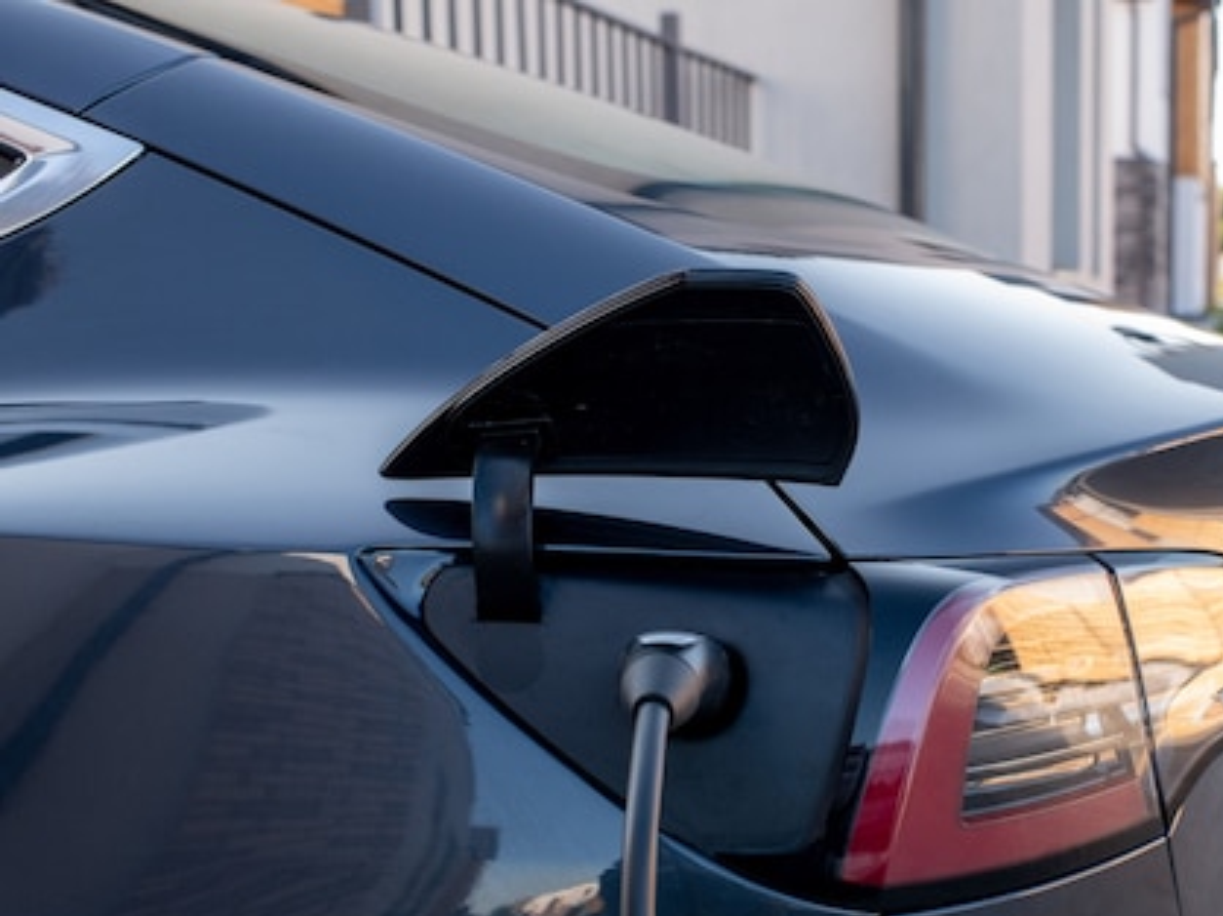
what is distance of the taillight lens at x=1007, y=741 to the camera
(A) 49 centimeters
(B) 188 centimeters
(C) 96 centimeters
B
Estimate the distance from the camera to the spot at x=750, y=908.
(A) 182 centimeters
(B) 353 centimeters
A
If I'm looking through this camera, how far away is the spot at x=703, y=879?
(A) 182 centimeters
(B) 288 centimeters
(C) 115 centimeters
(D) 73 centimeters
A
